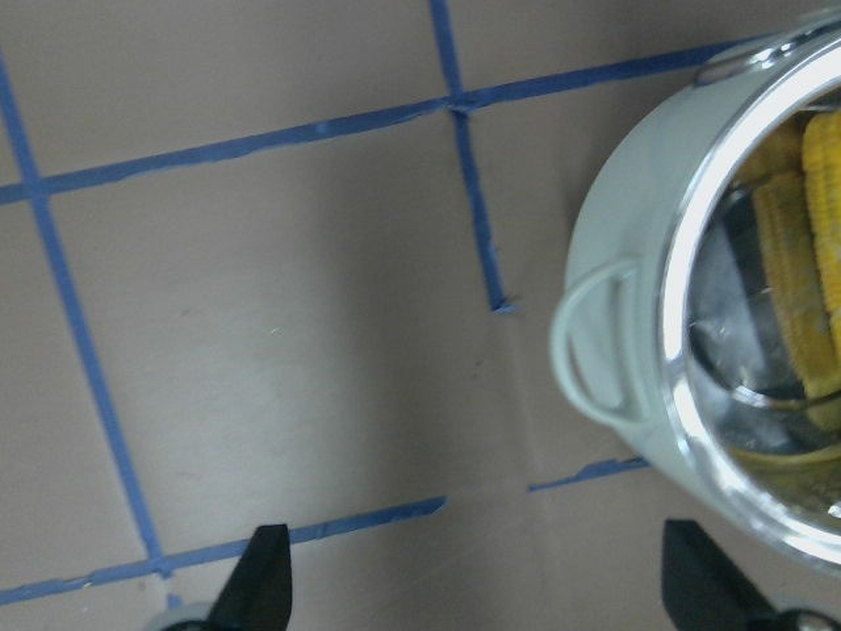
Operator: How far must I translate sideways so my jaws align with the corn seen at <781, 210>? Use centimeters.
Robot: 18.1 cm right.
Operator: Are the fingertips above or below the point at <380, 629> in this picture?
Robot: Above.
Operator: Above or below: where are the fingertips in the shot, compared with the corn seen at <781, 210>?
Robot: Below.
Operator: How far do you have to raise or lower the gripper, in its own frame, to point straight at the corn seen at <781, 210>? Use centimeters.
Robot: 9.6 cm up.
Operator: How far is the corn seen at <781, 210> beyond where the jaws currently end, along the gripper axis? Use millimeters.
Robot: 184 mm.
